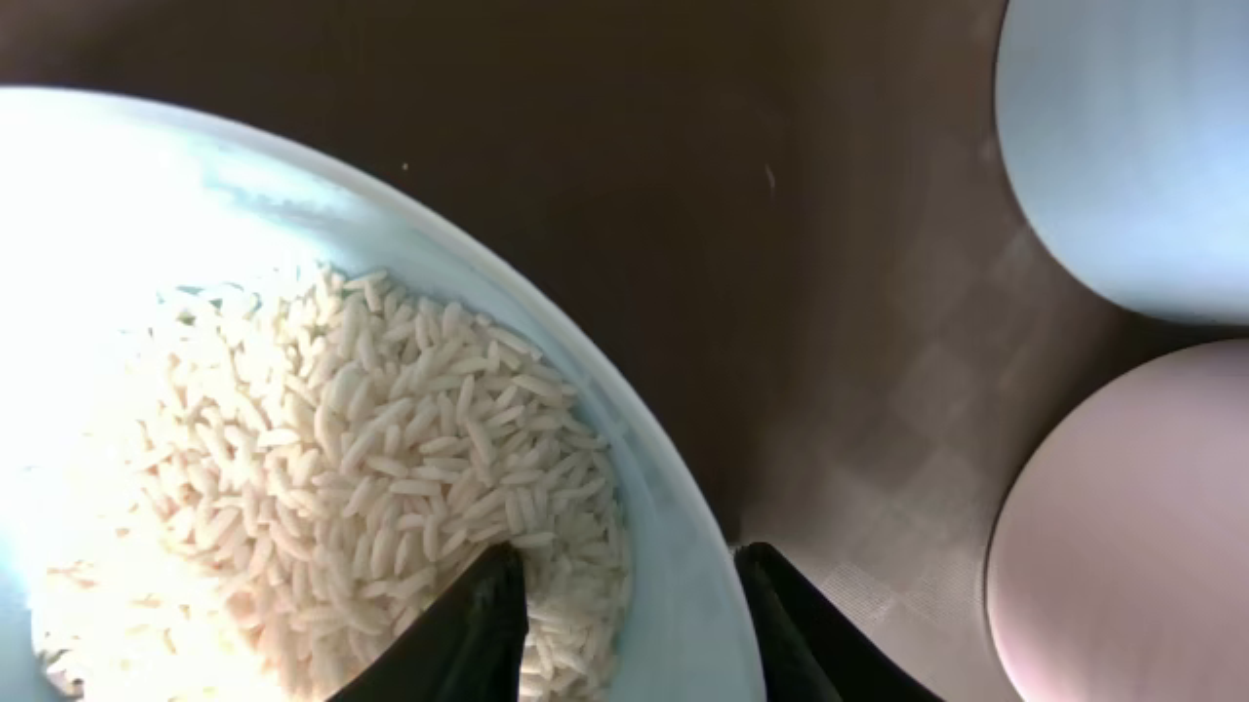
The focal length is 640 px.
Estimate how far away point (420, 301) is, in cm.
9.2
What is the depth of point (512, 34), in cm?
9.0
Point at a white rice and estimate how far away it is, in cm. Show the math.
Location: (348, 439)
Endpoints: (69, 482), (614, 485)
Size in the image = sqrt((614 - 69)**2 + (485 - 482)**2) = 545 px
Real size ~ 8.1 cm
Distance from the camera = focal length * real size / size in the image = 640 * 8.1 / 545 = 9.5 cm
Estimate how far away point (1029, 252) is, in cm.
9.5
